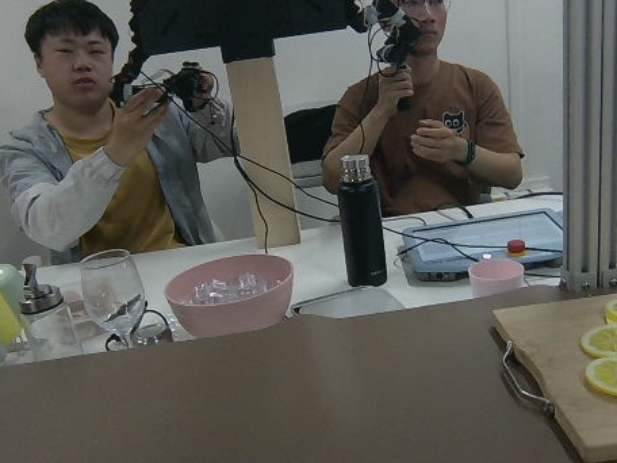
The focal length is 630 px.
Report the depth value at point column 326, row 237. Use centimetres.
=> 136.6cm from the camera.
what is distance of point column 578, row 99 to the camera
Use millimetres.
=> About 651mm.
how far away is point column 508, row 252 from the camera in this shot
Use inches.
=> Approximately 41.4in.
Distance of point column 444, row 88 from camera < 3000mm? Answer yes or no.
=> Yes.
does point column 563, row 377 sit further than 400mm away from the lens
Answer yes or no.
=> Yes.
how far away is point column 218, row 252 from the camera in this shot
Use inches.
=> Approximately 54.1in.
